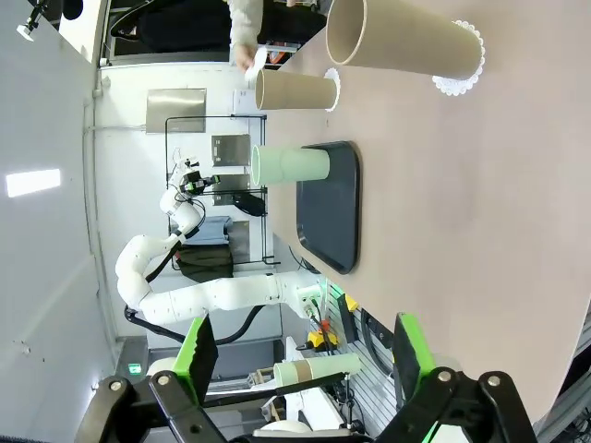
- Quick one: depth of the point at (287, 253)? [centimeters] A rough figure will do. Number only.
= 421
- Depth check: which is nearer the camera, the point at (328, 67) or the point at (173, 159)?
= point at (328, 67)
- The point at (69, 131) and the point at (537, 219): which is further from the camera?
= point at (69, 131)
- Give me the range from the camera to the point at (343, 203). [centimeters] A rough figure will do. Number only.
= 66
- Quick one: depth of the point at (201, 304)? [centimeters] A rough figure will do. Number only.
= 107
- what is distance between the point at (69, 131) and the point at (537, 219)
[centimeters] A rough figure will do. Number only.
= 408
